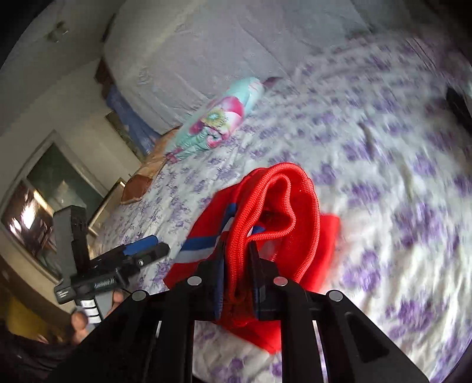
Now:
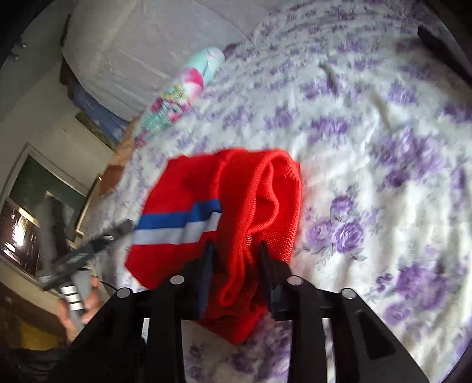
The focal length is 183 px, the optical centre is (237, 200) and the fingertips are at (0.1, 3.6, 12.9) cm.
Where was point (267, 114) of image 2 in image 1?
[314, 169]
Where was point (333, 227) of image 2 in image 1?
[362, 274]
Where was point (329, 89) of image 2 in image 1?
[366, 154]
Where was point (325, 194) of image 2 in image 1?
[359, 249]
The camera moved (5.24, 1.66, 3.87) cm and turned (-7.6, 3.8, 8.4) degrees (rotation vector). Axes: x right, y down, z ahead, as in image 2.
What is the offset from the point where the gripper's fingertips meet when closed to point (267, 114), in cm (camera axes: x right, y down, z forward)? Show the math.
Same point in image 1: (314, 169)
Lens distortion: too large to triangulate
Depth ~ 23.5 cm
Right of the camera ~ 4.3 cm
Down from the camera ~ -12.1 cm
From the fingertips = (right, down, depth) - fingertips = (4.3, -12.1, 23.5) - (0.1, 3.6, 12.9) = (4.2, -15.7, 10.6) cm
Between the fingers? no
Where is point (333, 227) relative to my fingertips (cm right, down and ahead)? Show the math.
Same point in image 1: (362, 274)
Lens distortion: too large to triangulate
Depth ~ 11.0 cm
Right of the camera ~ 6.5 cm
Down from the camera ~ 1.8 cm
From the fingertips = (right, down, depth) - fingertips = (6.5, 1.8, 11.0) - (0.1, 3.6, 12.9) = (6.4, -1.8, -1.9) cm
Between the fingers? no
